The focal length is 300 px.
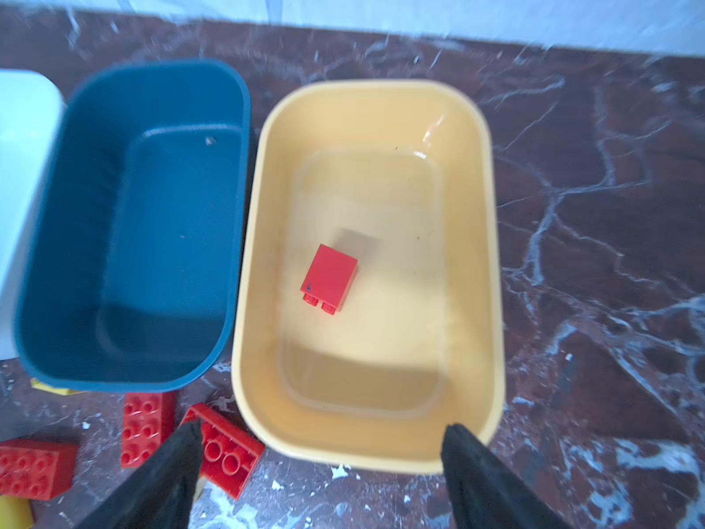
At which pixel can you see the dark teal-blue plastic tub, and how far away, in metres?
(42, 256), 0.202 metres

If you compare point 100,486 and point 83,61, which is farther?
point 83,61

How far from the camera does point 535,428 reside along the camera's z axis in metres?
0.240

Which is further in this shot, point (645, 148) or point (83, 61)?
point (83, 61)

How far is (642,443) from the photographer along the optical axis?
24.0cm

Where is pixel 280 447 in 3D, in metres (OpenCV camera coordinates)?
(-0.043, 0.101, 0.171)

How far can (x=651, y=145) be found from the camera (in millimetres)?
296

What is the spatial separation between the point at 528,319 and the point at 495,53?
24.6 cm

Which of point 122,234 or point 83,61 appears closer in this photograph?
point 122,234

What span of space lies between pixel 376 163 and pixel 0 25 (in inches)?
20.29

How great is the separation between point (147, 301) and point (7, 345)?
10.6 cm

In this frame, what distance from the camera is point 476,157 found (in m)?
0.222

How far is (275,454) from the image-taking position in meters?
0.230

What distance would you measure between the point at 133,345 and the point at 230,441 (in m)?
0.119

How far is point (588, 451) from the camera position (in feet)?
0.779

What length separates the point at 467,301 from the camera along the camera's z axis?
224 mm

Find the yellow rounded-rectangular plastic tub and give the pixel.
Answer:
(494,274)

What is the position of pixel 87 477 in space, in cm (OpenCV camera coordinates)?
(-22.1, 16.6, 22.1)

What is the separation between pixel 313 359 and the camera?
24.3cm
